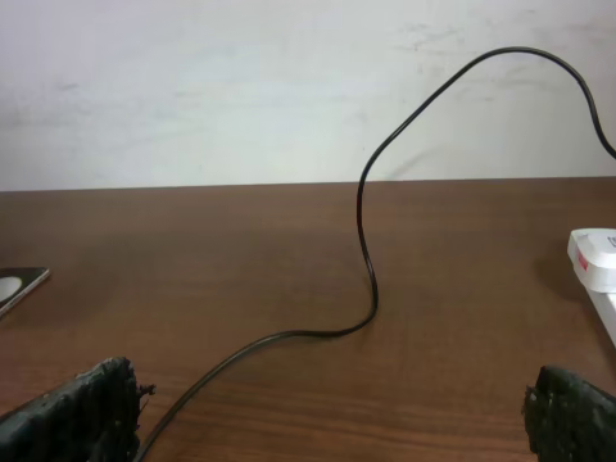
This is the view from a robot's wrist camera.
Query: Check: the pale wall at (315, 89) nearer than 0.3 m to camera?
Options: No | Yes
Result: No
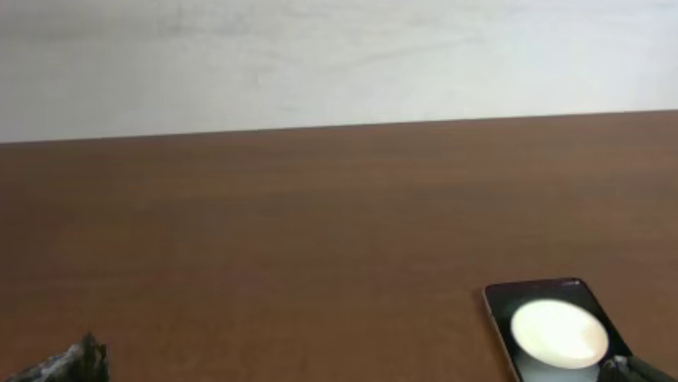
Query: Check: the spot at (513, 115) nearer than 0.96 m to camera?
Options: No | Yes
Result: Yes
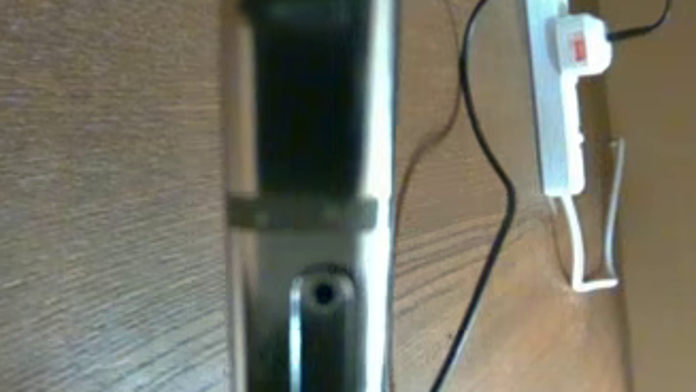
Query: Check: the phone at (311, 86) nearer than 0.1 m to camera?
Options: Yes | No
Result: Yes
